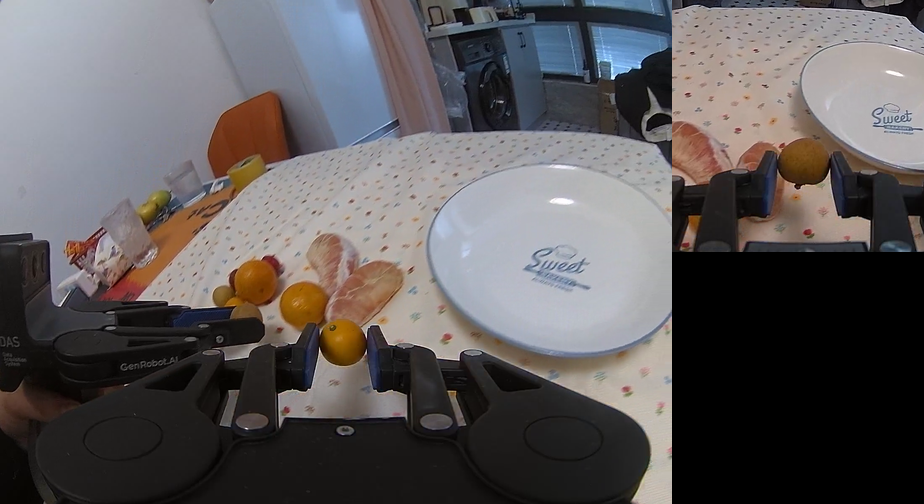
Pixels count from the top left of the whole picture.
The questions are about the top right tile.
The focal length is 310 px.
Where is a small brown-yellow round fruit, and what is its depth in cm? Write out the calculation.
Position in the image: (803, 161)
Opposite edges: (798, 139), (808, 185)
Size in the image = √((808 − 798)² + (185 − 139)²) = 47 px
Actual size ≈ 2.3 cm
Distance from the camera = focal length × actual size / size in the image = 310 × 2.3 / 47 = 15.2 cm
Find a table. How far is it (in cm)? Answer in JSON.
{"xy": [683, 57], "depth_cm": 37.6}
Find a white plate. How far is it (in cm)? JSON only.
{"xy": [850, 65], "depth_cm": 36.1}
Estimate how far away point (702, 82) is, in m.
0.338
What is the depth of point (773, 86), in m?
0.345
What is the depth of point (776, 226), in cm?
20.9
